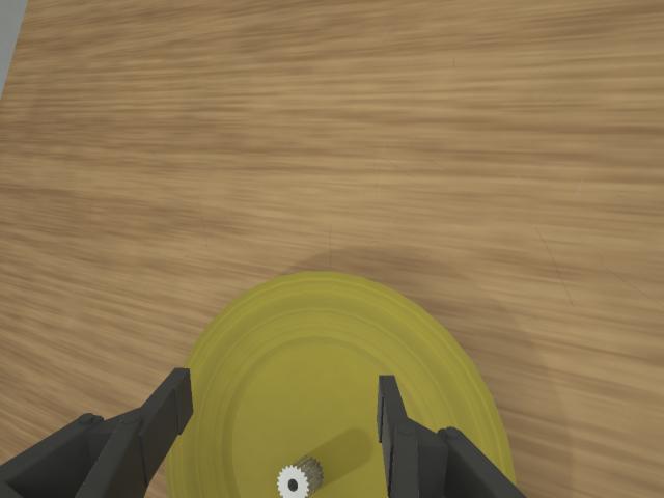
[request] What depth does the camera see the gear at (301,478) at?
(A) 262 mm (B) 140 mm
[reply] (A) 262 mm
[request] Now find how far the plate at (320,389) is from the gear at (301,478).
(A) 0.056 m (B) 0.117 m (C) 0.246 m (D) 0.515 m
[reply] (A) 0.056 m
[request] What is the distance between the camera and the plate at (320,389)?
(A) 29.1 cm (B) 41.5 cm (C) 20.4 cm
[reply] (A) 29.1 cm
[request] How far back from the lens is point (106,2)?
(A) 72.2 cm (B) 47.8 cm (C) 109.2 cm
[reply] (B) 47.8 cm
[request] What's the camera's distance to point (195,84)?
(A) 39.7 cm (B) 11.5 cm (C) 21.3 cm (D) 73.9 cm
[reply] (A) 39.7 cm
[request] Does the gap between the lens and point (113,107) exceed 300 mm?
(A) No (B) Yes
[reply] (B) Yes
